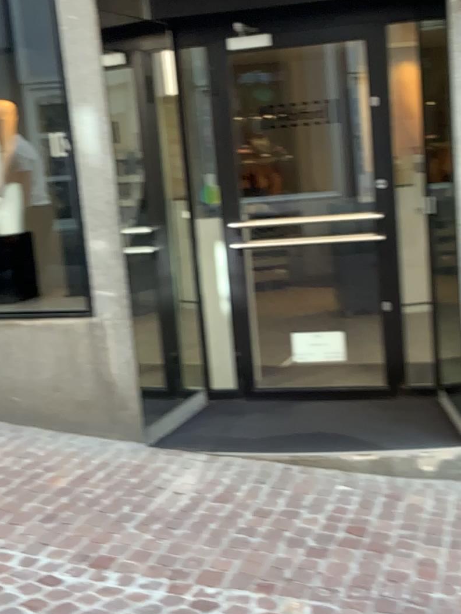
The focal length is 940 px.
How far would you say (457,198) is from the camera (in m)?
4.33

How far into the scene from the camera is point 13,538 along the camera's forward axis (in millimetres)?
3785

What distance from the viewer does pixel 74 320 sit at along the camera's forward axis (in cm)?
492

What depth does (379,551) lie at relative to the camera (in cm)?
371

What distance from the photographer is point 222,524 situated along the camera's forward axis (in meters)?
3.94

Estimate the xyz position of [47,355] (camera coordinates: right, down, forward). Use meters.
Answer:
(-0.96, 0.25, 4.99)

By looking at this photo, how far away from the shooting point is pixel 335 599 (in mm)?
3318

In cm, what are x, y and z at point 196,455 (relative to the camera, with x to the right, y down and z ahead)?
(-17, 74, 468)

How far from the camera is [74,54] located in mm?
4607

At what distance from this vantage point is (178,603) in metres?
3.27

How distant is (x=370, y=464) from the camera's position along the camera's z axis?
14.7 ft
